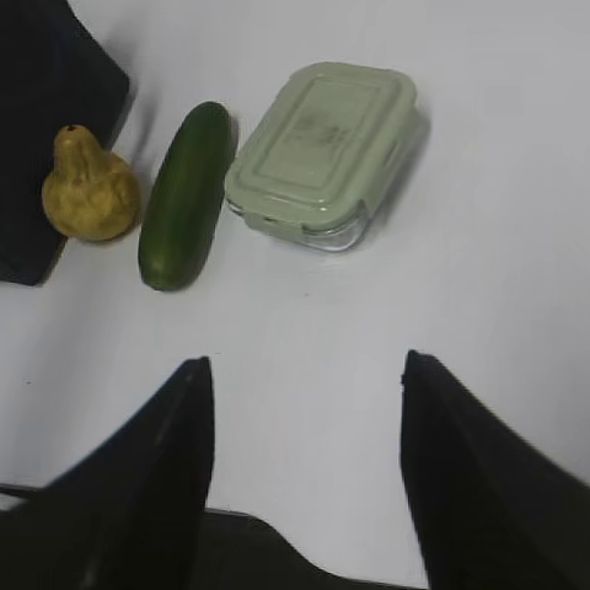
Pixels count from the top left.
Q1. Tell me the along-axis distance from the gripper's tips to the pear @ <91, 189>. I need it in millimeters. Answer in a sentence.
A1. For the fingertips to be even with the pear @ <91, 189>, the arm must advance 333 millimeters.

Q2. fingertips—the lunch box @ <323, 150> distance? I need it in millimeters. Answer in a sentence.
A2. Measured at the fingertips, my distance to the lunch box @ <323, 150> is 297 millimeters.

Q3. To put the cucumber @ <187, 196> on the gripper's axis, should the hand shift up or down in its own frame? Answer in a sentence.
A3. In the gripper's frame, the vertical direction toward the cucumber @ <187, 196> is down.

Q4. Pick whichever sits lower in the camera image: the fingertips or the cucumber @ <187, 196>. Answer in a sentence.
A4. In the camera image, the fingertips appear lower than the cucumber @ <187, 196>.

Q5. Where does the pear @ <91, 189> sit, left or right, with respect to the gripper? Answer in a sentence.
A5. In this image, the pear @ <91, 189> sits on the gripper's left.

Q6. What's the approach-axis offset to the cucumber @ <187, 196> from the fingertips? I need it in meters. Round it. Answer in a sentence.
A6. The gripper's remaining advance to be level with the cucumber @ <187, 196> is 0.33 meters.

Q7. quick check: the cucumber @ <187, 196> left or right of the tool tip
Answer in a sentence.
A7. To line up with the cucumber @ <187, 196>, the gripper must shift left.

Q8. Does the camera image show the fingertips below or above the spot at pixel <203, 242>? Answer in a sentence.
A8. In the camera image, the fingertips are below the spot at pixel <203, 242>.

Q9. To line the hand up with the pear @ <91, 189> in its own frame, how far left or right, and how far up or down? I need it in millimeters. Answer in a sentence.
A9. The sideways and vertical offset from the gripper's axis to the pear @ <91, 189> is 150 millimeters to the left and 55 millimeters down.

